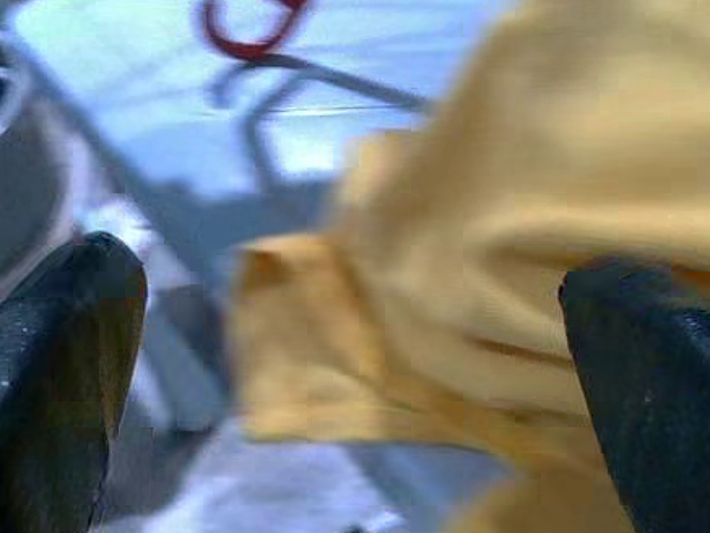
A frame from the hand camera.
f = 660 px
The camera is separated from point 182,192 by 28.2 cm.
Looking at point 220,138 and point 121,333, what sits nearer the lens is point 121,333.
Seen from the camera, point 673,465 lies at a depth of 7.6 cm.
